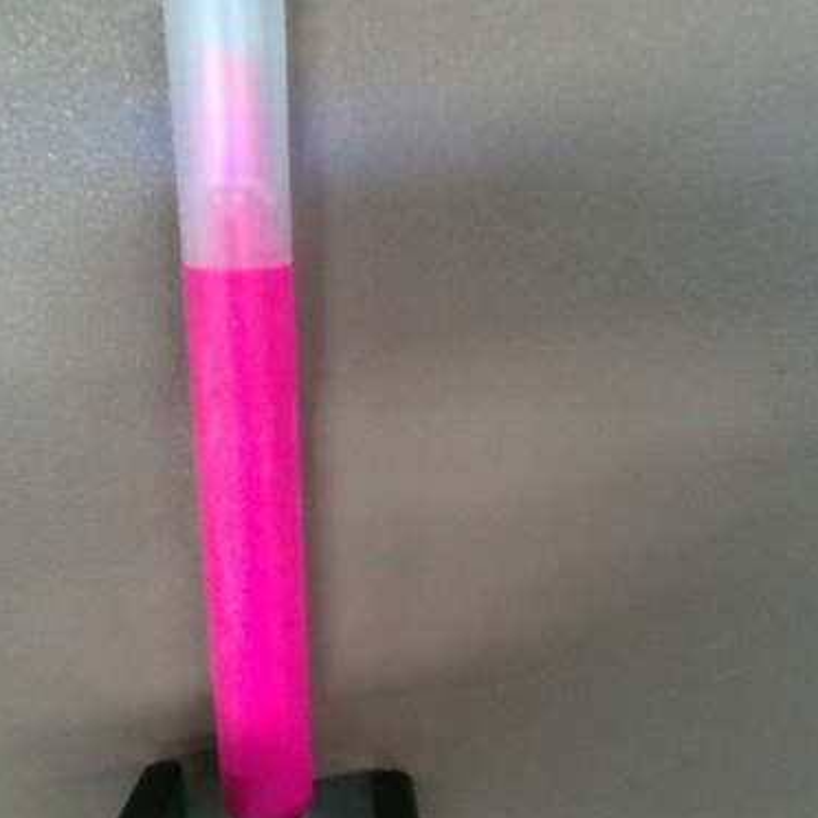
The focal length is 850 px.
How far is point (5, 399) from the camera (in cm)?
13.1
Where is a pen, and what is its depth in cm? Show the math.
Pixel: (242, 572)
Opposite edges: (191, 416), (299, 412)
Span in the image = √((299 − 191)² + (416 − 412)²) = 108 px
Actual span ≈ 1.6 cm
Distance = focal length × actual span ÷ span in the image = 850 × 1.6 ÷ 108 = 12.6 cm
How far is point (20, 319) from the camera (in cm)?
12.7
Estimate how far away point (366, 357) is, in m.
0.128
